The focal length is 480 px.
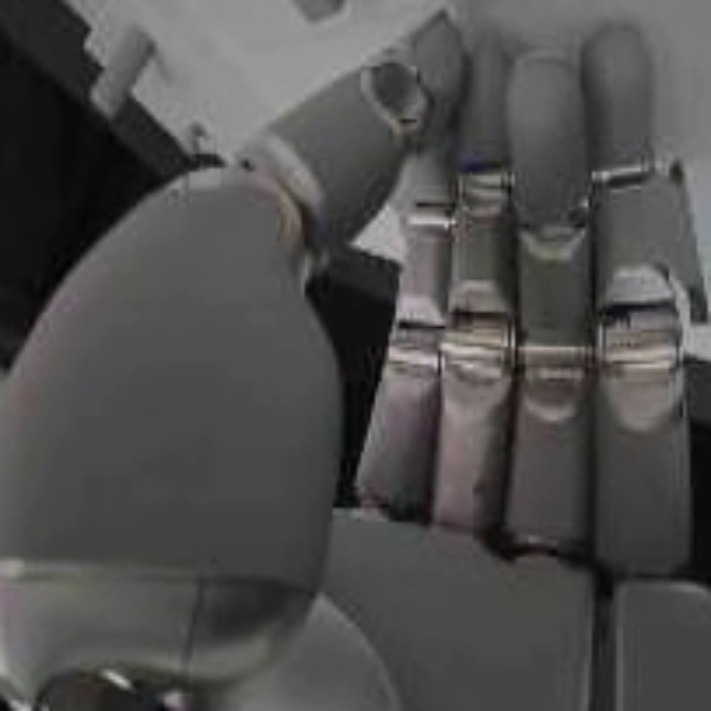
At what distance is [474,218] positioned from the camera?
9.7cm

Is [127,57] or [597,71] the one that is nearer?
[597,71]

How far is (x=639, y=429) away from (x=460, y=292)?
0.135ft

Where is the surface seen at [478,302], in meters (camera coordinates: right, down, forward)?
(0.025, -0.008, 0.094)

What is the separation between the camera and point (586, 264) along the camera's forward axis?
0.085m

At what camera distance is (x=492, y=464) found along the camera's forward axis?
0.089 metres

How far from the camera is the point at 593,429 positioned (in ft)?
0.267

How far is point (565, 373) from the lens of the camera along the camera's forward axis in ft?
0.273

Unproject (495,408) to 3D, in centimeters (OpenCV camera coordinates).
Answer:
(2.7, 0.8, 9.0)

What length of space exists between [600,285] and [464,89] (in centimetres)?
5.1

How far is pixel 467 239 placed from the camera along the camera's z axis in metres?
0.097

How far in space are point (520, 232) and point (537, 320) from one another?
16 millimetres

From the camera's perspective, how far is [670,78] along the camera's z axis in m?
0.082

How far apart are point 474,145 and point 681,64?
4.8cm

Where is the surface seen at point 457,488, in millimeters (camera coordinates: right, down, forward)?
(19, 21, 90)

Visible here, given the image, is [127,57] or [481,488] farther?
[127,57]

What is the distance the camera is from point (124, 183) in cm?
114.7

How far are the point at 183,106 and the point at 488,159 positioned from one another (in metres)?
0.213

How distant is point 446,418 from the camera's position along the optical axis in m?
0.094

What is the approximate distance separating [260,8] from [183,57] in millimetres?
68
